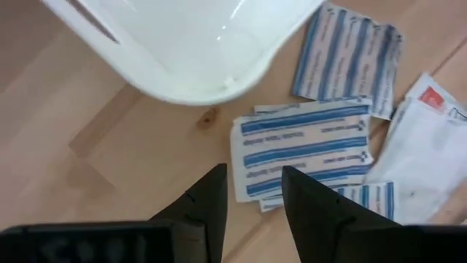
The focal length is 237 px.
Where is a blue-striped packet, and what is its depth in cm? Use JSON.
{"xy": [303, 146], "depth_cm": 14.7}
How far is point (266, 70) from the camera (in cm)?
14.0
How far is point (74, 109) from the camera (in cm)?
13.5
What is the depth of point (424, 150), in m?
0.15
